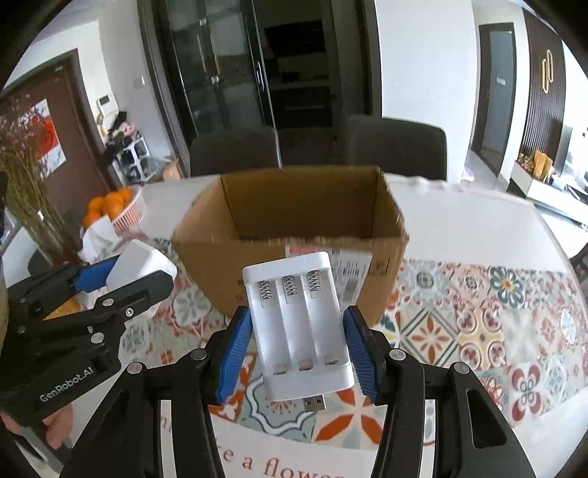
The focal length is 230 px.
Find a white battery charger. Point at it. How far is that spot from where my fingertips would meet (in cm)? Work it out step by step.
Where the fingertips would meet: at (299, 315), depth ~ 12.9 cm
White battery charger: at (297, 319), depth ~ 11.4 cm
Ahead = object depth - fingertip depth = 11.4 - 12.9 = -1.5 cm
Right of the fingertips ~ -0.1 cm
Down from the fingertips ~ -0.2 cm
Distance = sqrt(ahead**2 + right**2 + down**2) = sqrt((-1.5)**2 + (-0.1)**2 + (-0.2)**2) = 1.5 cm
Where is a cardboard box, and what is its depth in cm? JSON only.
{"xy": [246, 218], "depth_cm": 36.3}
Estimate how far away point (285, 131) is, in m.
3.13
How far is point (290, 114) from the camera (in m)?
2.87
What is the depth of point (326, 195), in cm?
31.1
